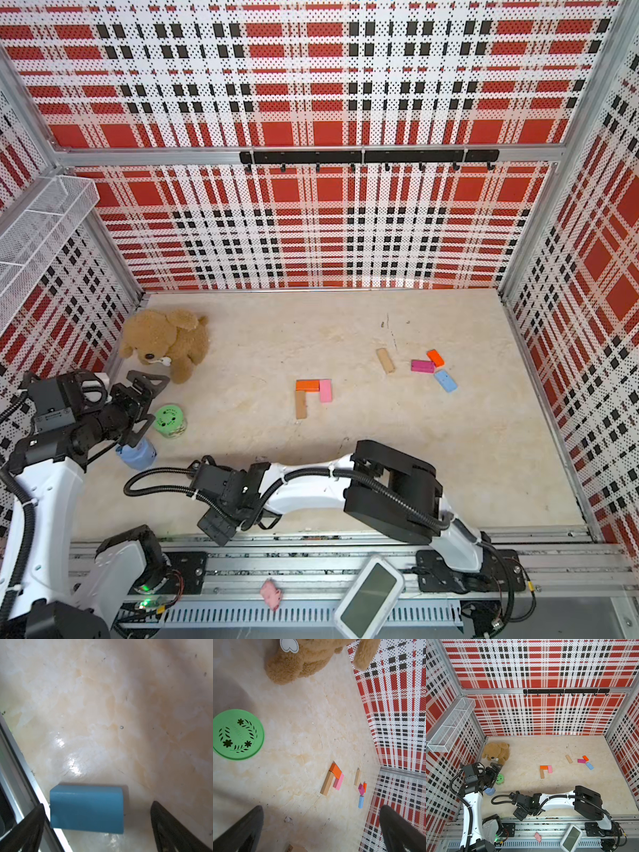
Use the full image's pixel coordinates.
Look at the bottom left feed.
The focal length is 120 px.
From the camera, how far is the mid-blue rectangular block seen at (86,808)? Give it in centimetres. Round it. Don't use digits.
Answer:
Nine centimetres.
